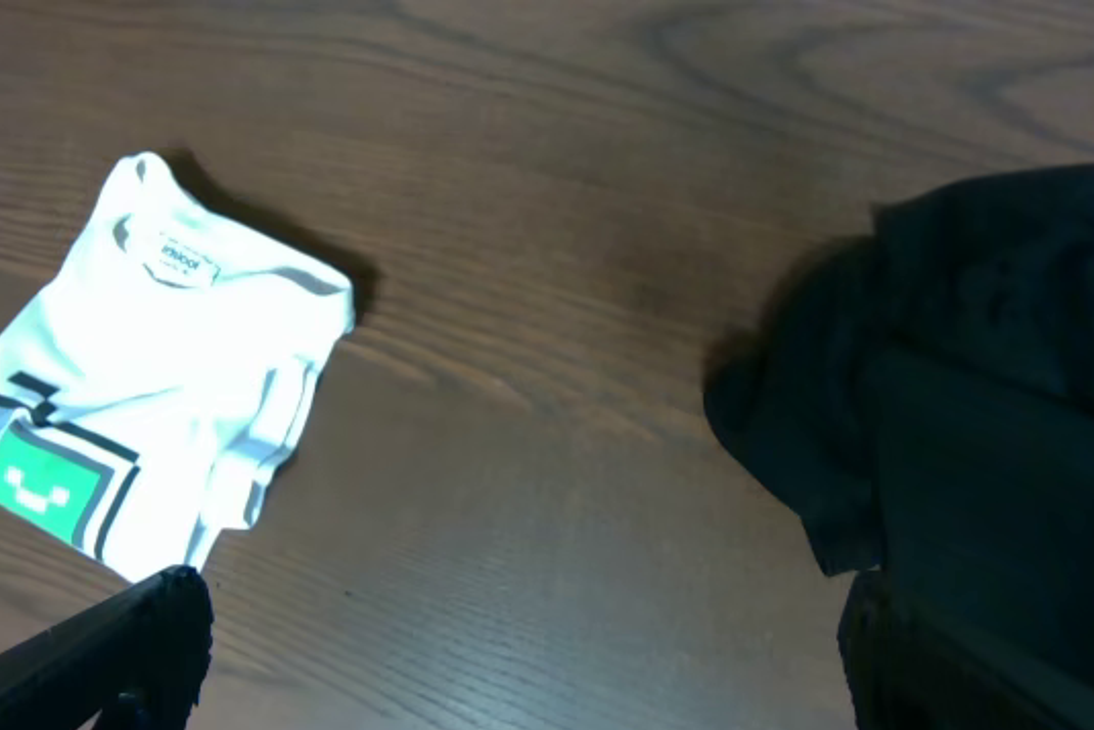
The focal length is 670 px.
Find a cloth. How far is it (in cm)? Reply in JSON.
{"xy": [123, 416], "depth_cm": 36.7}
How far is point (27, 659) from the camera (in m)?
0.07
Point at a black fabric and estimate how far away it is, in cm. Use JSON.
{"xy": [1005, 279], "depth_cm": 33.8}
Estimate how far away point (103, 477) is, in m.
0.36
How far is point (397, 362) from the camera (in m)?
0.40
